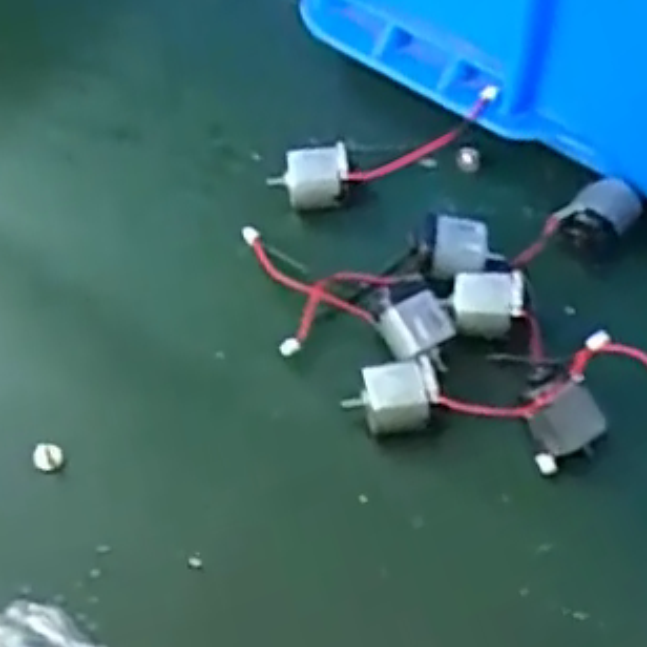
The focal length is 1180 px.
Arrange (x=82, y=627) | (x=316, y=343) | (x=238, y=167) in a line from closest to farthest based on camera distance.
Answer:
(x=82, y=627), (x=316, y=343), (x=238, y=167)

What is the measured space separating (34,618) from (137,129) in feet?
0.608

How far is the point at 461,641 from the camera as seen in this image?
12.28 inches

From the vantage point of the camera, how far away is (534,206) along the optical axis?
388 mm

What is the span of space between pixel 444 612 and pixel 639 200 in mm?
140

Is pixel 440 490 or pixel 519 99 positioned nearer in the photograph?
pixel 440 490

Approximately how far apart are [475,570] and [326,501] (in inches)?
1.77

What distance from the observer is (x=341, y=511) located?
33.4 centimetres

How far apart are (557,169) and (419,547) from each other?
0.448 feet

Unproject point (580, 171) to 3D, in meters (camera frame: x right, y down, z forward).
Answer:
(0.083, -0.049, 0.381)

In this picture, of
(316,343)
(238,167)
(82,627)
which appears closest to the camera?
(82,627)

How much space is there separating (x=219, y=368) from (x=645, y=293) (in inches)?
5.17

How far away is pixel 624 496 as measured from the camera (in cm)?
33.5

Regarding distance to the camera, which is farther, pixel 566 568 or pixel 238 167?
pixel 238 167

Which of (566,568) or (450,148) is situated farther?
(450,148)

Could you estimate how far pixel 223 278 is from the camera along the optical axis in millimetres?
380

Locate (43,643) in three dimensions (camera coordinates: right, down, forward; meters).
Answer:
(-0.073, 0.083, 0.312)

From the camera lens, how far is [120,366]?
36.8cm

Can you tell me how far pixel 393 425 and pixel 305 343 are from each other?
0.133ft

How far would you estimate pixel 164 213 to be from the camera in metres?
0.401

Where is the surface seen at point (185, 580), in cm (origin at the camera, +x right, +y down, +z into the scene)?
(-3.8, 7.0, 32.7)

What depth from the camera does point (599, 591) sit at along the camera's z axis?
1.048ft

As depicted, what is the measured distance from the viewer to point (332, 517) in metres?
0.333
